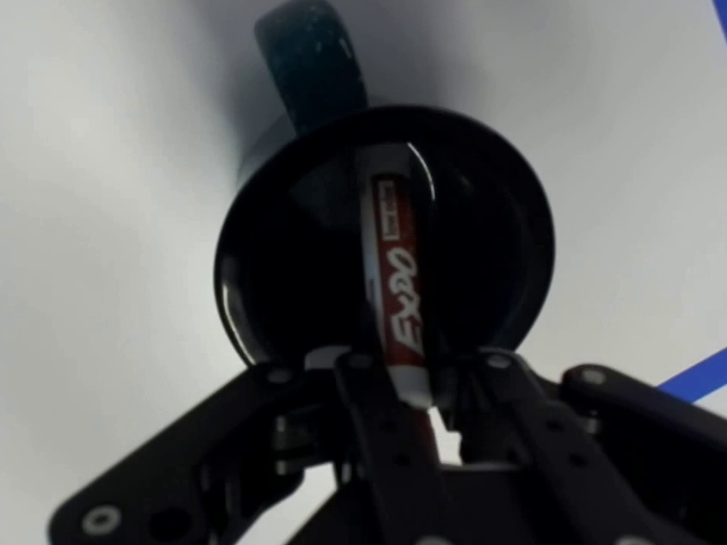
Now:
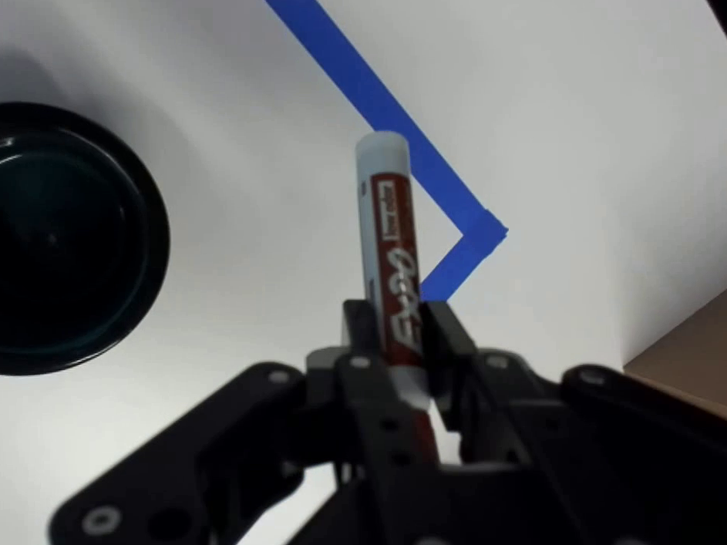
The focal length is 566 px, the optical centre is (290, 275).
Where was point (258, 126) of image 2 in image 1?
[618, 125]
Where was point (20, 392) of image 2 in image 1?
hidden
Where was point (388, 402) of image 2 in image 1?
on the gripper
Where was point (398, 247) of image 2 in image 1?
moved
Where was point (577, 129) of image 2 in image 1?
out of view
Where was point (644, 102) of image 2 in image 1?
out of view
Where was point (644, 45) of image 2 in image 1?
out of view
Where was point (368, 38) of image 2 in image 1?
out of view
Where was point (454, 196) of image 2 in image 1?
out of view
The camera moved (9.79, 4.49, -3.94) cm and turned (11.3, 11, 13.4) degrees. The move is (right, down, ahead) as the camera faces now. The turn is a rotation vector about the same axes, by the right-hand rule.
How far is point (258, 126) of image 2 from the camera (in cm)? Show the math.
In image 1: (618, 125)
Lens distortion: small
With the camera's turn undone = (618, 125) rotated by (-11.3, -11, -13.4) degrees = (452, 195)
Shift in x = 452 - 258 = 194 px
Pixels from centre = 452 - 290 = 162 px
Depth = (focal length · move right - pixels from centre · move ahead) / shift = (566 · 9.79 - 162 · (-3.94)) / 194 = (5541.14 - (-638.28)) / 194 = 6179.42 / 194 = 31.9 cm
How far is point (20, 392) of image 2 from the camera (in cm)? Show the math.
In image 1: hidden, so can't triangulate
Depth ≈ 29.9 cm
